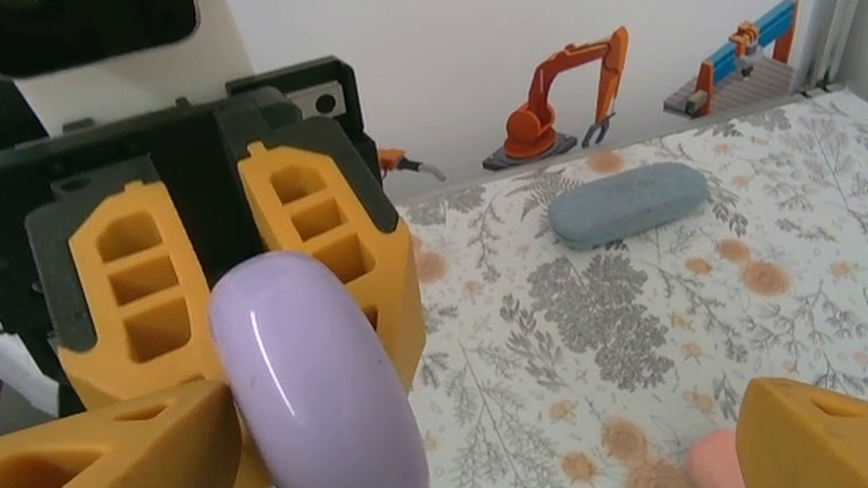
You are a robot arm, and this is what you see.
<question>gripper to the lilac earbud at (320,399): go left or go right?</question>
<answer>Left</answer>
